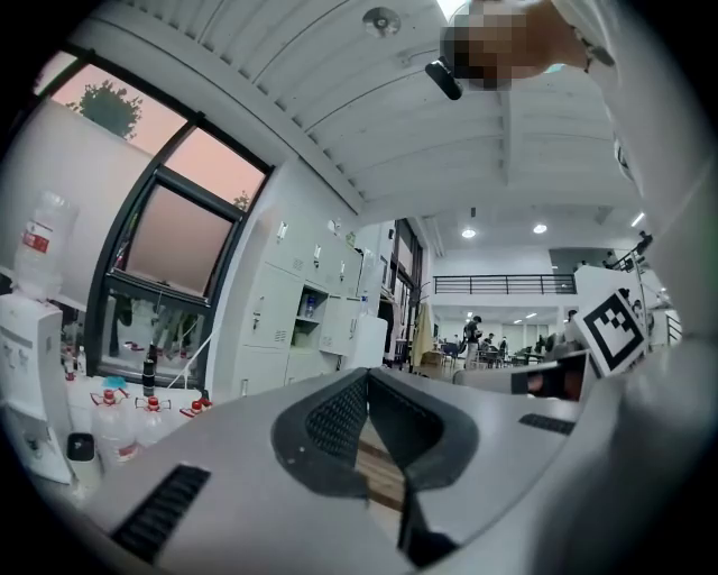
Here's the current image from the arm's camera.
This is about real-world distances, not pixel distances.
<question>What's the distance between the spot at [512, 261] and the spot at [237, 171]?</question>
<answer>approximately 7.67 metres</answer>
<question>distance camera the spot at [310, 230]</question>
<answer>approximately 1.10 metres</answer>
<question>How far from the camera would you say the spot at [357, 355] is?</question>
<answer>approximately 1.36 metres</answer>
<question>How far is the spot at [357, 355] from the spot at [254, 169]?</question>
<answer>approximately 2.06 metres</answer>
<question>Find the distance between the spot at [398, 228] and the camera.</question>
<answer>approximately 4.61 metres</answer>
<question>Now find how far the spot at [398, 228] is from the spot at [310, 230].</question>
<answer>approximately 3.99 metres</answer>
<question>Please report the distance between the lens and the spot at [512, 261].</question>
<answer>approximately 4.95 metres</answer>
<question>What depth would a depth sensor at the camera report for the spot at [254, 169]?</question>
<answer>approximately 1.35 metres</answer>
